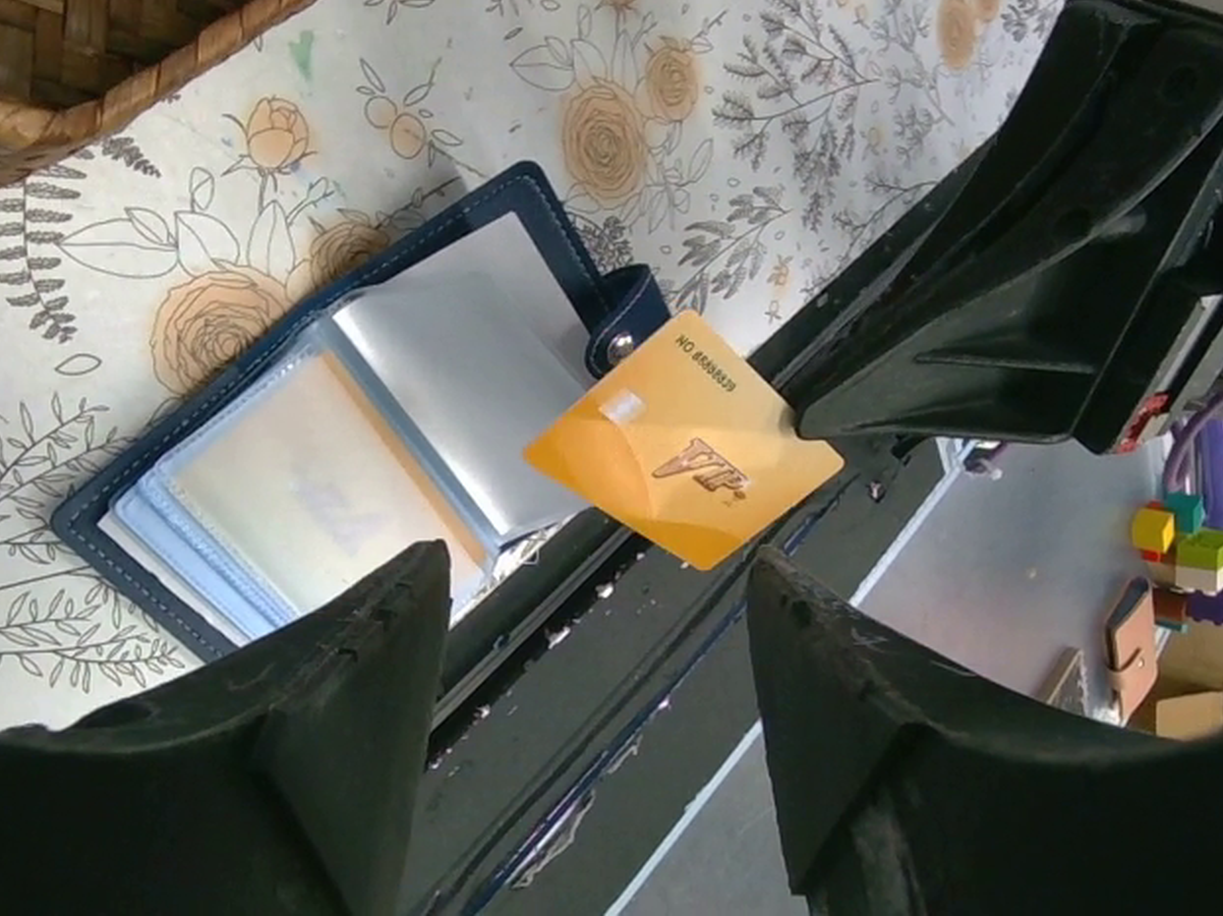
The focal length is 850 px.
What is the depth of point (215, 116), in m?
0.211
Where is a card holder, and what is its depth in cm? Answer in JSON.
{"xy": [616, 301], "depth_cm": 24.9}
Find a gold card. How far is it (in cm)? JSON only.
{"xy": [679, 449], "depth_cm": 21.6}
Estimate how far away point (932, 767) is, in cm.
6.4
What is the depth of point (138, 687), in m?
0.217
